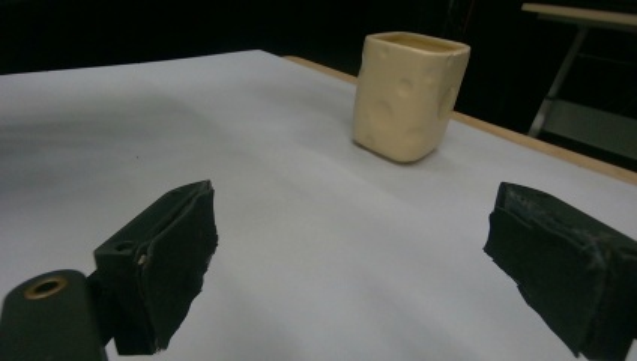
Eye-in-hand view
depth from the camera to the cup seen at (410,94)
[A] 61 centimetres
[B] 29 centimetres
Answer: B
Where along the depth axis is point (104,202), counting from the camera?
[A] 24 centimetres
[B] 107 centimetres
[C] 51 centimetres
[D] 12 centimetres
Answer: A
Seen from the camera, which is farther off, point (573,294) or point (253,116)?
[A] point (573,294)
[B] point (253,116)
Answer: B
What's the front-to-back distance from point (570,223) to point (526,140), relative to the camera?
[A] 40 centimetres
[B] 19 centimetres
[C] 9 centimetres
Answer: A
